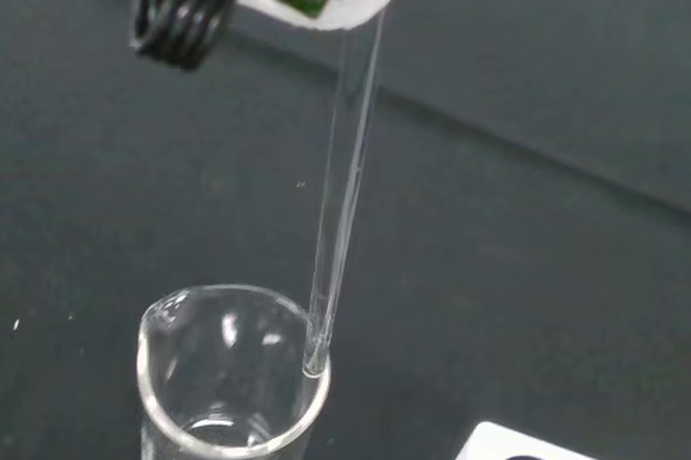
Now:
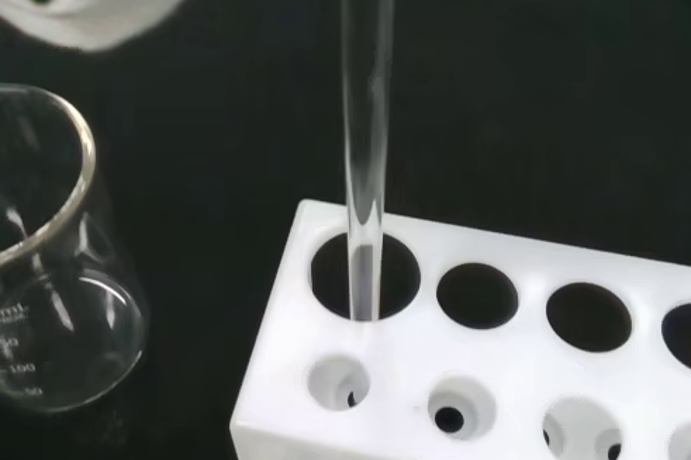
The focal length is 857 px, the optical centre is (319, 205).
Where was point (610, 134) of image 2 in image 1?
[661, 361]
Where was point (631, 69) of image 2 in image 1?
[677, 305]
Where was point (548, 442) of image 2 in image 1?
out of view
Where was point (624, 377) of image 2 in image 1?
out of view
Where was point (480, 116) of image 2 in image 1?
[558, 326]
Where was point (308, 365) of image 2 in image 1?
out of view
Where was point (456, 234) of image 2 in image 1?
out of view
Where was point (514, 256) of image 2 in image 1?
out of view
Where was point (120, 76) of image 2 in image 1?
[257, 238]
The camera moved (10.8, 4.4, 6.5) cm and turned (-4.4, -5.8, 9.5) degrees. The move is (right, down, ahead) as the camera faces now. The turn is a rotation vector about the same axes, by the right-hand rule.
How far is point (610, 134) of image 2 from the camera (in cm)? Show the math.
Match in image 1: (661, 361)
Lens distortion: small
Corrected for the turn = (661, 361) rotated by (4.4, 5.8, -9.5) degrees = (779, 232)
Disparity in x = 779 - 610 = 169 px
Pixels from centre = 779 - 319 = 460 px
Depth = (focal length * move right - pixels from centre * move ahead) / disparity = (857 * 10.8 - 460 * 6.5) / 169 = (9255.6 - 2990) / 169 = 6265.6 / 169 = 37.1 cm
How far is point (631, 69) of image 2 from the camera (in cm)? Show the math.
Match in image 1: (677, 305)
Lens distortion: small
Corrected for the turn = (677, 305) rotated by (4.4, 5.8, -9.5) degrees = (789, 172)
Disparity in x = 789 - 631 = 158 px
Pixels from centre = 789 - 319 = 470 px
Depth = (focal length * move right - pixels from centre * move ahead) / disparity = (857 * 10.8 - 470 * 6.5) / 158 = (9255.6 - 3055) / 158 = 6200.6 / 158 = 39.2 cm
